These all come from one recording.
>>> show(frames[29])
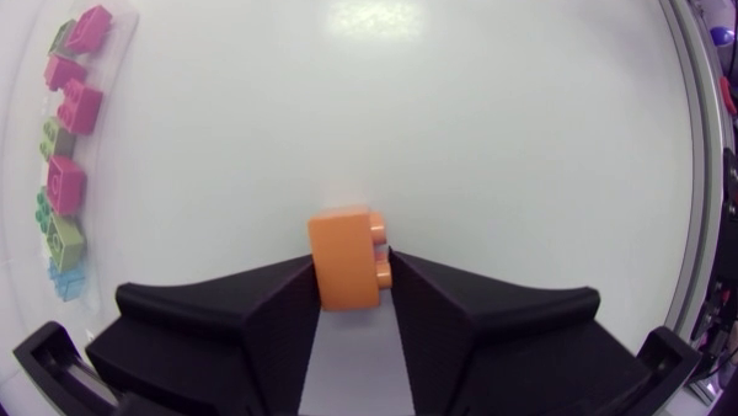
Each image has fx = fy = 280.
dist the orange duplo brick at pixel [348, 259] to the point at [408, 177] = 4.1 centimeters
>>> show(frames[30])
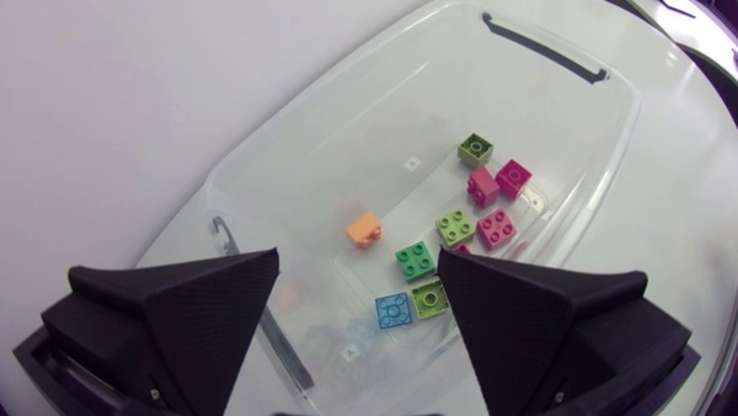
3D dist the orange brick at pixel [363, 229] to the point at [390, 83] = 14.4 centimeters
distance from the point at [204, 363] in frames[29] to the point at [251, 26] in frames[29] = 13.8 centimeters
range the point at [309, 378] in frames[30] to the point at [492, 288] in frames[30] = 9.7 centimeters
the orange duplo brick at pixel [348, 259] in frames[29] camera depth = 9.5 centimeters
